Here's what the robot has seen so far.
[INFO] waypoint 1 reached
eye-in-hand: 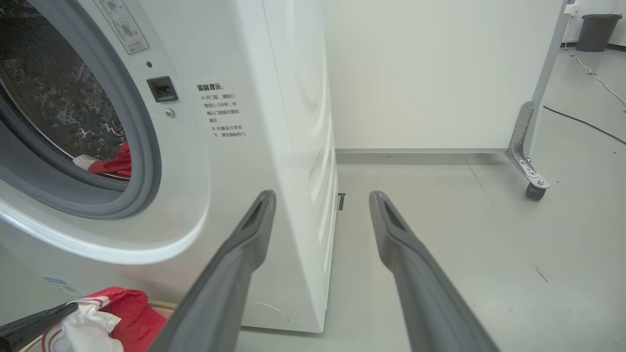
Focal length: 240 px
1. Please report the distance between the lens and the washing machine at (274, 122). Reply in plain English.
That's 0.213 m.
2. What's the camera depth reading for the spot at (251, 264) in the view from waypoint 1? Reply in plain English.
It's about 0.086 m away.
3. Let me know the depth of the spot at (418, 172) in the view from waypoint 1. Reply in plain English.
Estimated at 0.841 m.
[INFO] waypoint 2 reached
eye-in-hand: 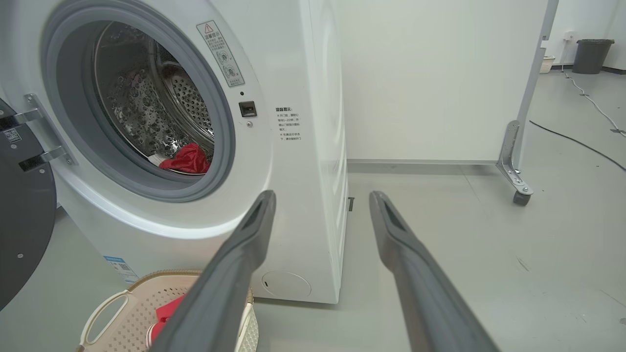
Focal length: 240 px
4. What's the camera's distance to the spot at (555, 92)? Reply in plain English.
Approximately 1.620 m.
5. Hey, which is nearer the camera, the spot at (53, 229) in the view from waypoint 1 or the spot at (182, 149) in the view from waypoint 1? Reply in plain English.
Looks like the spot at (182, 149) in the view from waypoint 1.
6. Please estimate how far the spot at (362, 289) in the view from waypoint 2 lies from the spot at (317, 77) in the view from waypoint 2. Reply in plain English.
About 0.494 m, straight-line.
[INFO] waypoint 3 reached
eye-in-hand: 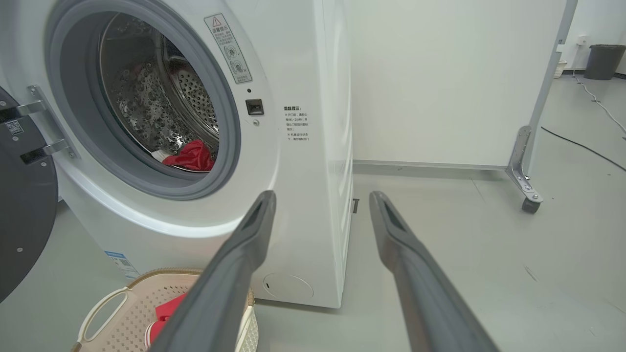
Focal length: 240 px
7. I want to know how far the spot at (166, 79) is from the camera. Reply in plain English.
Close to 0.697 m.
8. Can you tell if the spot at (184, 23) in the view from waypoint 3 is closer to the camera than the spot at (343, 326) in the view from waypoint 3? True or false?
true
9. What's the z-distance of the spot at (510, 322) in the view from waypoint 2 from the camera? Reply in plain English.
Roughly 0.480 m from the viewpoint.
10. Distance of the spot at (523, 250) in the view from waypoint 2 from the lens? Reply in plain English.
0.622 m, roughly.
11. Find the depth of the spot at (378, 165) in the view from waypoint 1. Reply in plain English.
Somewhere near 0.903 m.
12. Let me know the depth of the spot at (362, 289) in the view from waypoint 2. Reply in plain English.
Close to 0.589 m.
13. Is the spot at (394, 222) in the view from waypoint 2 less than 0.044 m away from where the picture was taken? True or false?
false
